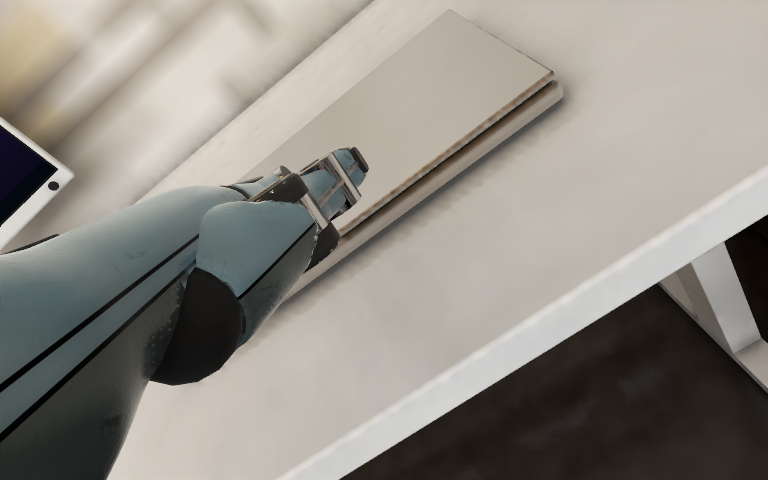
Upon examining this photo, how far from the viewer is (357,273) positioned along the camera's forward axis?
1.103 feet

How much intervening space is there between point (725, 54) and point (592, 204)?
105mm

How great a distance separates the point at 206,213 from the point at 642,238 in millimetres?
181

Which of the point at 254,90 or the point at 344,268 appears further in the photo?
the point at 254,90

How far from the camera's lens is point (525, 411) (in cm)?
103.4

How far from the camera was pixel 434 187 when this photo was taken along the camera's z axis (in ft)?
1.095

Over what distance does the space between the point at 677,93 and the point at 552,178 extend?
2.89 inches

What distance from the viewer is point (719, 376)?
2.828ft

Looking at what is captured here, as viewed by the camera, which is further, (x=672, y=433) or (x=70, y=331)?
(x=672, y=433)

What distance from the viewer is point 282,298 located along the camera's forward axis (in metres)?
0.126

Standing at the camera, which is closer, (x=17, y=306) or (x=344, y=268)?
(x=17, y=306)

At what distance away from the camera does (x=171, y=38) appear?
78.5 cm

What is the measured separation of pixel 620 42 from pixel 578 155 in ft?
0.325

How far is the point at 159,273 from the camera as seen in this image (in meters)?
0.093

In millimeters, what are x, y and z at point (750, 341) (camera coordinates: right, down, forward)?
(589, 163, 832)

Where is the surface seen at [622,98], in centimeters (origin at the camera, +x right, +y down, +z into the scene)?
(13.3, -7.9, 28.8)

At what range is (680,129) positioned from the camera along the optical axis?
247 mm

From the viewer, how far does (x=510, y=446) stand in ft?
3.301

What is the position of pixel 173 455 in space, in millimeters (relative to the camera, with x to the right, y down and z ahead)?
(-134, 138, 330)

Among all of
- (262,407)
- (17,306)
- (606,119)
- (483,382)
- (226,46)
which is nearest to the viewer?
(17,306)

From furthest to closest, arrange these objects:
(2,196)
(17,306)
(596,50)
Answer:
(2,196)
(596,50)
(17,306)

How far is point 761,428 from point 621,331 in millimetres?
279

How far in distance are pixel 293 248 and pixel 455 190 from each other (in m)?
0.215
